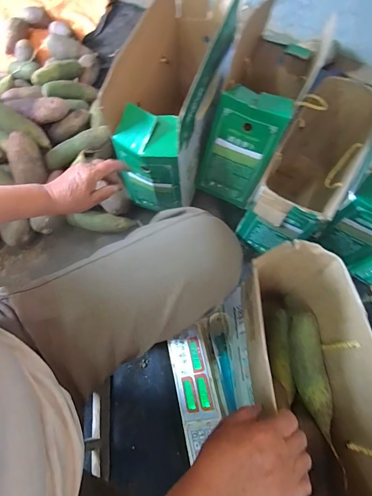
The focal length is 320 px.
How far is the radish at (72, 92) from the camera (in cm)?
95.5
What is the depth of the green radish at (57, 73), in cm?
97.3
